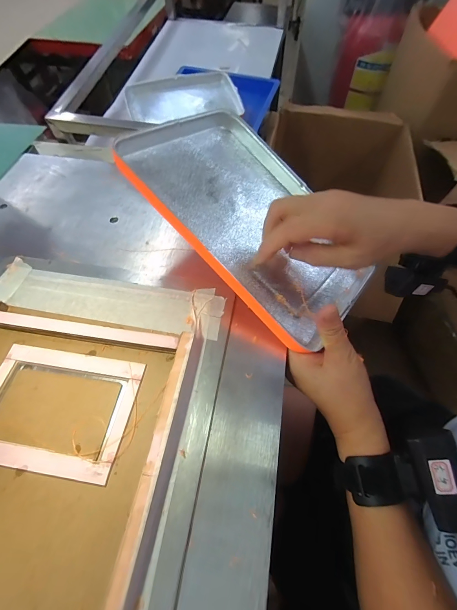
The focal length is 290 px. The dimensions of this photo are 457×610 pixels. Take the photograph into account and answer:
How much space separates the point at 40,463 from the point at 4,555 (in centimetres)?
5.4

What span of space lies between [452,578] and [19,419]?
36.1 centimetres

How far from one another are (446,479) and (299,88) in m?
1.75

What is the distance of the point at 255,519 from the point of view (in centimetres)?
19.5

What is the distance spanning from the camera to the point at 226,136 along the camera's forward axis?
360 mm

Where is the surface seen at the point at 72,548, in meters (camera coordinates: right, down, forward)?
(-0.103, 0.161, 0.187)

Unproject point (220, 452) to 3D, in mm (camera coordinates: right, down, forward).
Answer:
(-6, 113, 219)

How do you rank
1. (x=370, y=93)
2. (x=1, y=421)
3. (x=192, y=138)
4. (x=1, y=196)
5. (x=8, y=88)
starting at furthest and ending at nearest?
1. (x=370, y=93)
2. (x=8, y=88)
3. (x=1, y=196)
4. (x=192, y=138)
5. (x=1, y=421)

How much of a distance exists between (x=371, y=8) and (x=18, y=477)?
5.381 ft

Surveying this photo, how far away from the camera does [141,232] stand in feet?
1.15

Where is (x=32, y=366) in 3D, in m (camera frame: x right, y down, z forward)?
(-0.173, 0.054, 0.258)

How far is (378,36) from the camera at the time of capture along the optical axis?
1.21 m

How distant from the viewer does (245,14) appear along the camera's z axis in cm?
133.3

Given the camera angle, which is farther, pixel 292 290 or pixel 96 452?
pixel 292 290

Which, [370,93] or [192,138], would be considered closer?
[192,138]

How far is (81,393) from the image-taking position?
0.24 meters

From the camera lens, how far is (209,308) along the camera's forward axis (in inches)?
11.31

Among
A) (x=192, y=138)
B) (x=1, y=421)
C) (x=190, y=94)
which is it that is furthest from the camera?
(x=190, y=94)

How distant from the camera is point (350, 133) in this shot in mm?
976

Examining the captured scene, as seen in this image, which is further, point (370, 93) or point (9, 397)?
point (370, 93)

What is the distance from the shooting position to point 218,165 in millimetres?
333

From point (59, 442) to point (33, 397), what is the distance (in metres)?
0.05

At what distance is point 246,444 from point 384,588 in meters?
0.14
